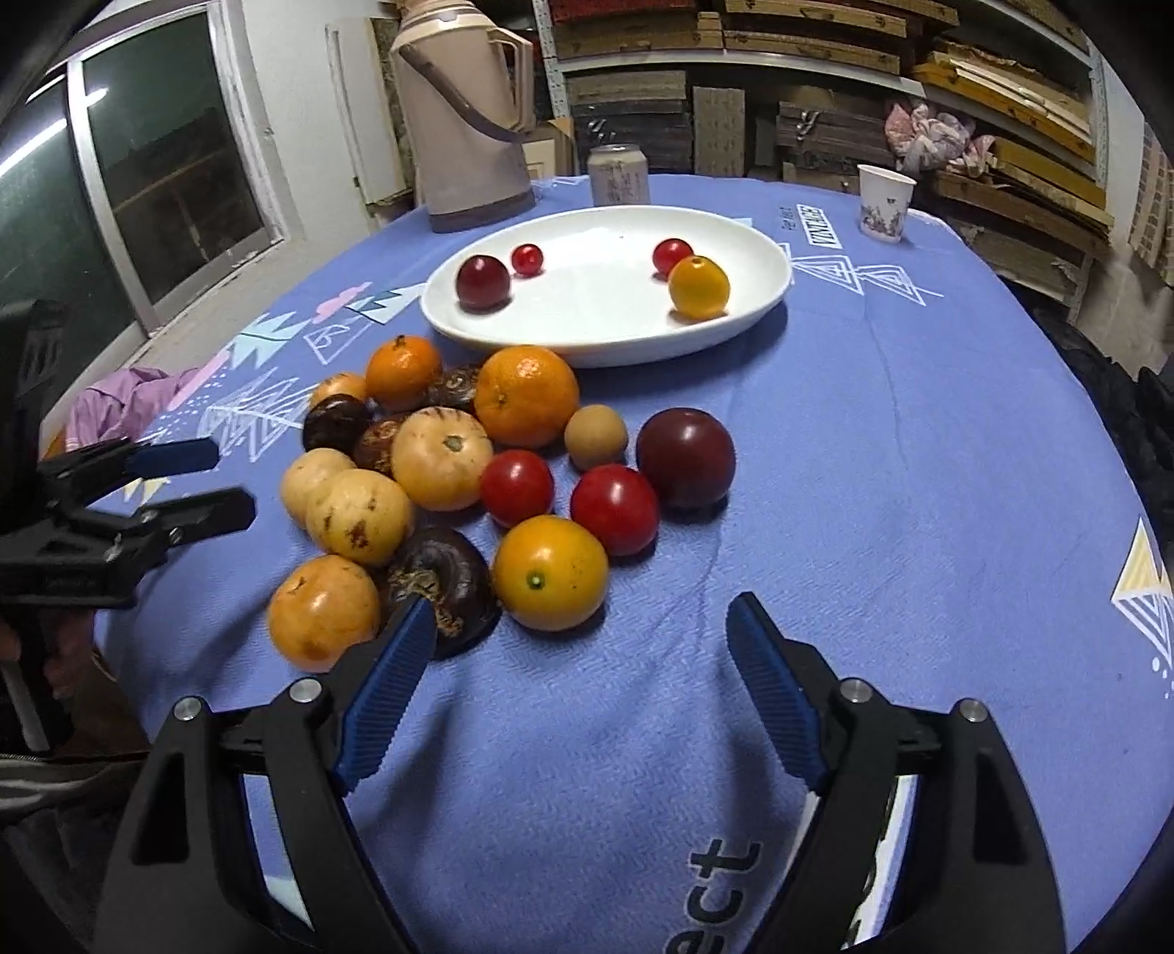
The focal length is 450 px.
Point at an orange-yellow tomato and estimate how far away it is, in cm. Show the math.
Position in the image: (549, 573)
Endpoints: (495, 557), (606, 592)
Apparent span = sqrt((606 - 495)^2 + (592 - 557)^2) = 116 px
Physical span: about 3.5 cm
Distance = focal length * physical span / apparent span = 450 * 3.5 / 116 = 13.6 cm
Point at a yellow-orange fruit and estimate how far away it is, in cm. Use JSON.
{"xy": [699, 287], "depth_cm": 23.6}
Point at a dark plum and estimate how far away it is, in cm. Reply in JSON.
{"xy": [483, 281], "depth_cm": 28.2}
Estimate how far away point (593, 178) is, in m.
0.41
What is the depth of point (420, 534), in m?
0.16
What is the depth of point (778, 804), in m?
0.10
